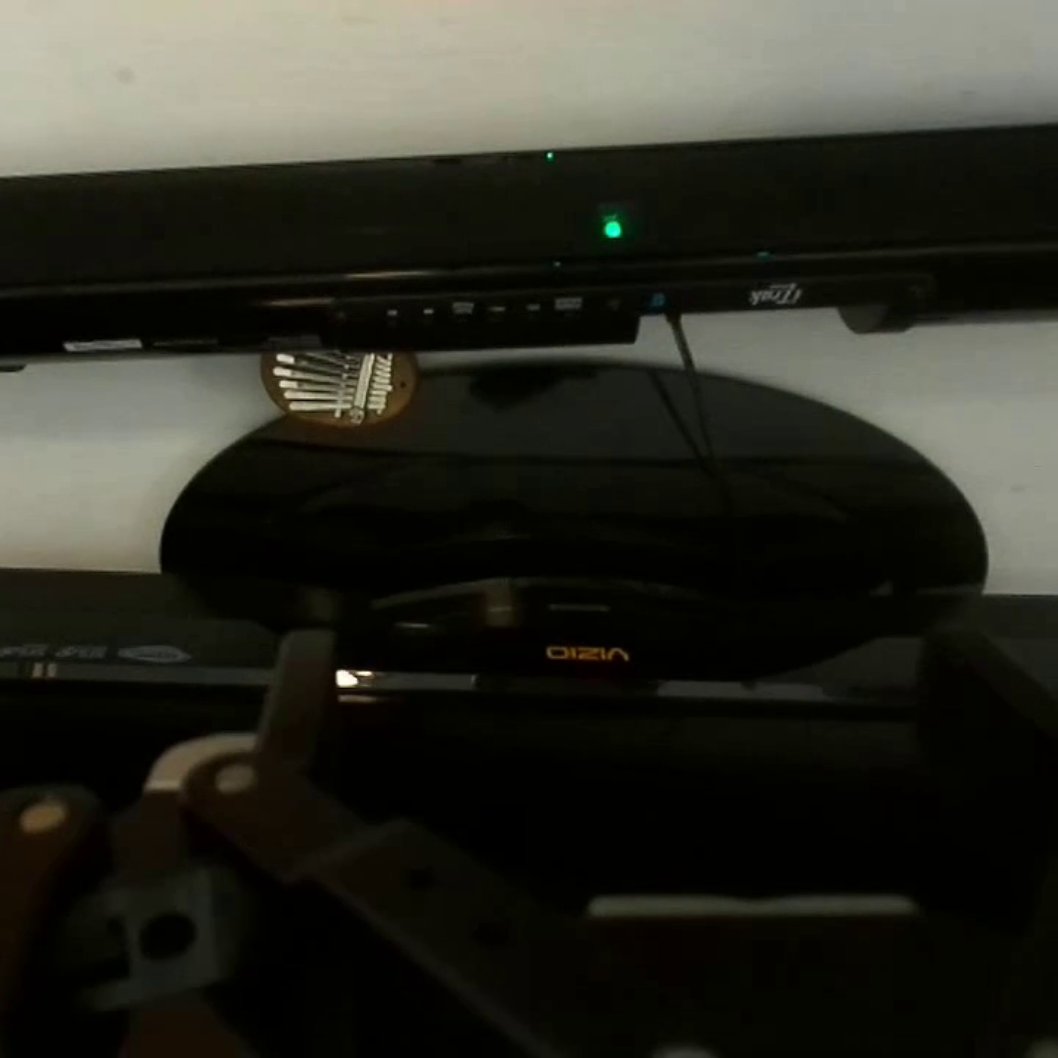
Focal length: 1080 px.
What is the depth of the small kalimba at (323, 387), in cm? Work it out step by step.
Real span ≈ 6.6 cm
Edge pixels: (265, 386), (414, 391)
Apparent span = √((414 − 265)² + (391 − 386)²) = 149 px
Depth = focal length × real span ÷ apparent span = 1080 × 6.6 ÷ 149 = 47.8 cm
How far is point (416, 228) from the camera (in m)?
0.404
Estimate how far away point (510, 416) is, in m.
0.497
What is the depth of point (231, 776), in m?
0.114
